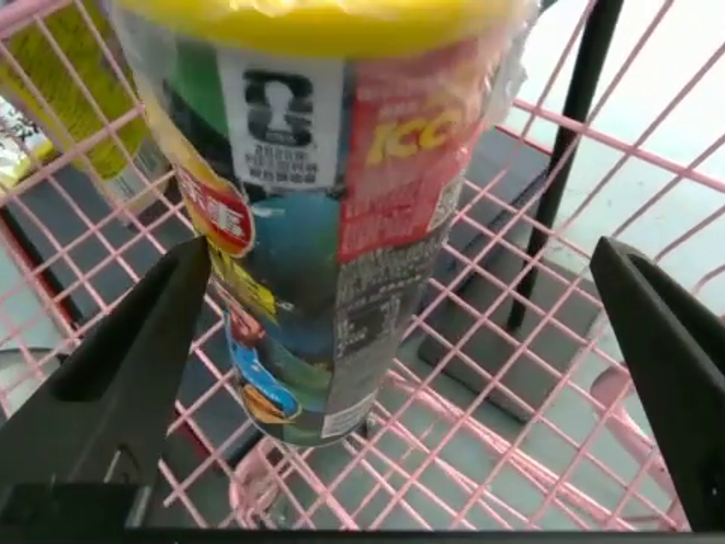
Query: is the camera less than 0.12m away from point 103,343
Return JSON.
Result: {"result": true}
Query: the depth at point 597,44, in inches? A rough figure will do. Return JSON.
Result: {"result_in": 17}
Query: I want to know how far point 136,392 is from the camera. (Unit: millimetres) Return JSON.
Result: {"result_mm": 83}
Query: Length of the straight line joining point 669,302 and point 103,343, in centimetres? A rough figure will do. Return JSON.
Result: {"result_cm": 11}
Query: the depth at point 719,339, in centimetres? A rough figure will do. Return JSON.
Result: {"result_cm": 9}
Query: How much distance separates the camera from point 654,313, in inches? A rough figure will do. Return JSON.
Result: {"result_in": 4}
